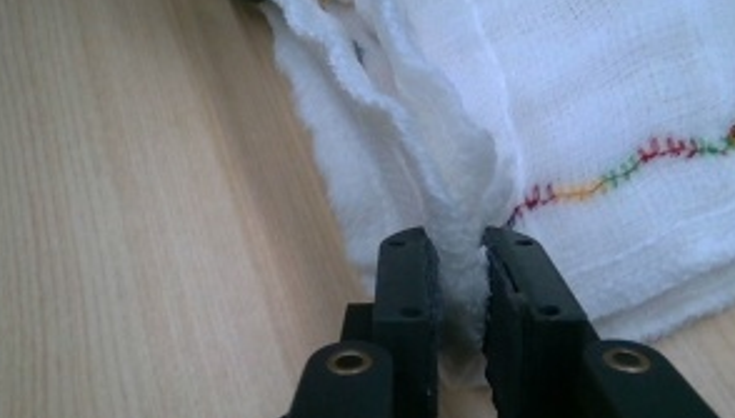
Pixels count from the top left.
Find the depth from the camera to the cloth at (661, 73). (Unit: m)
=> 0.112 m.
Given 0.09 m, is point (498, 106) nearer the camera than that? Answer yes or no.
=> No.
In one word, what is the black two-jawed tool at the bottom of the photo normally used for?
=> Gripping
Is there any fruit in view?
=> No, there isn't.
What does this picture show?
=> A black two-fingered gripper is at the edge of a folded white cloth with colourful stitching, lying on a light wood-grain surface.
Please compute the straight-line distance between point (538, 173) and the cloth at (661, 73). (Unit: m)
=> 0.033 m.
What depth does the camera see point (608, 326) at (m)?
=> 0.101 m.
